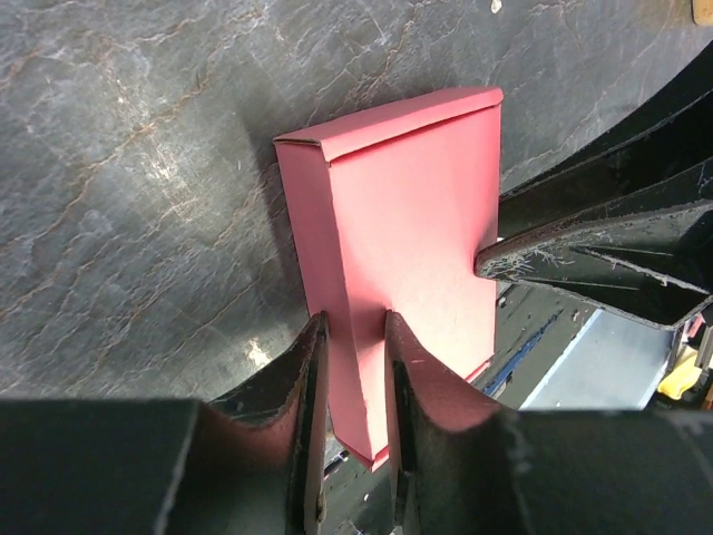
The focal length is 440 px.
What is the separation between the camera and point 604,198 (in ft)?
0.571

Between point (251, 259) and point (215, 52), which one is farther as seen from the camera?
point (251, 259)

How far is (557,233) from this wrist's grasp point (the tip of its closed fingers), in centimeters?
7.9

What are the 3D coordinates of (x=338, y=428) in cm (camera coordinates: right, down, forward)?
(-1.0, 6.5, 17.7)

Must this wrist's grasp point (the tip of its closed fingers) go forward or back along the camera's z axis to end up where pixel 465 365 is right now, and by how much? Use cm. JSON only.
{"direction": "forward", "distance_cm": 4.9}

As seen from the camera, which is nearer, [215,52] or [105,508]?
[105,508]

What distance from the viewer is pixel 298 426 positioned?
7.0 cm

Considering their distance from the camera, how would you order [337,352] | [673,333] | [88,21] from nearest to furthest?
[88,21], [337,352], [673,333]

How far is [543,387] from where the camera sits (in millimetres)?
351

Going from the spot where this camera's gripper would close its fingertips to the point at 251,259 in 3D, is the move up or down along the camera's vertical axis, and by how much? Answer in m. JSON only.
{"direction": "up", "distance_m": 0.022}

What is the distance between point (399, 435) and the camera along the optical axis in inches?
3.36

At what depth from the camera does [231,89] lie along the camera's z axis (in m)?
0.113

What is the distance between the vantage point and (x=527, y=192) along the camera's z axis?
175 mm

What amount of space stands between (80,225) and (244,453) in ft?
0.262

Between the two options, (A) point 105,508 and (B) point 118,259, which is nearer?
(A) point 105,508

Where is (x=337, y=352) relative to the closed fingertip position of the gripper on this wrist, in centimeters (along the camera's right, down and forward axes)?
(-0.7, 1.0, 0.2)

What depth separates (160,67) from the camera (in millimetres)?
101

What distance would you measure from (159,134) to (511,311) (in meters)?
0.227

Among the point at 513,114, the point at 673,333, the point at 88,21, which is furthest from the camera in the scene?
the point at 673,333

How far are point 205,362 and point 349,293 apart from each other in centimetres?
4.9

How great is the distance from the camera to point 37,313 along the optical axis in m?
0.099

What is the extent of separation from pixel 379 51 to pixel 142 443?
140 mm

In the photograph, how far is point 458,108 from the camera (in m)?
0.139

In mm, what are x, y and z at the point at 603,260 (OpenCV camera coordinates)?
(90, -3, 162)

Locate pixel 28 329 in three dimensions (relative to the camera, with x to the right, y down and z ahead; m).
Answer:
(-0.076, 0.014, 0.098)

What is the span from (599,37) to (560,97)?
0.048 meters

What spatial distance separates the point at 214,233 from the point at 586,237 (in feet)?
0.410
